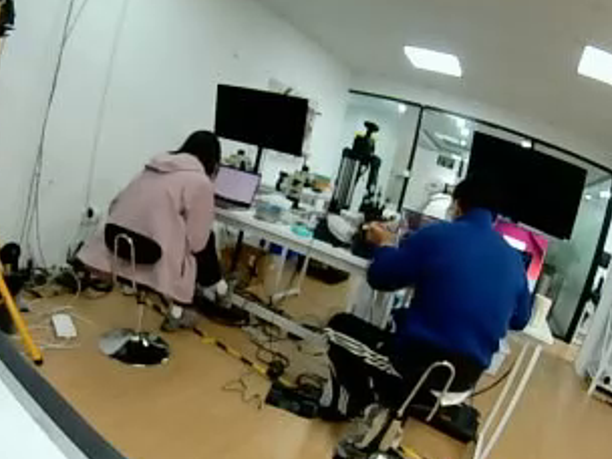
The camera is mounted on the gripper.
[request] What's the z-distance of the point at (x=401, y=379) from the camera? Answer in a sentence.
[reply] Its depth is about 138 cm.
[request] What's the z-distance of the point at (x=27, y=117) from the camera? Answer in a sentence.
[reply] Its depth is about 221 cm.
[request] What's the z-distance of the point at (x=447, y=276) from the camera? Answer in a sentence.
[reply] Its depth is about 133 cm.
[request] What's the z-distance of the point at (x=59, y=31) from the camera? Answer in a sentence.
[reply] Its depth is about 223 cm.
[request] What's the z-distance of the point at (x=198, y=371) from the camera? Answer in a sentence.
[reply] Its depth is about 195 cm.
[request] What's the z-distance of the point at (x=244, y=41) from the camera? Answer in a sentence.
[reply] Its depth is about 385 cm.
[request] What's the distance to the point at (x=498, y=57) from the camera position? Tell me briefly.
[reply] Approximately 369 cm.
[request] how far between the point at (x=447, y=276) and the point at (x=198, y=371)
Answer in a sentence.
[reply] It's about 129 cm.
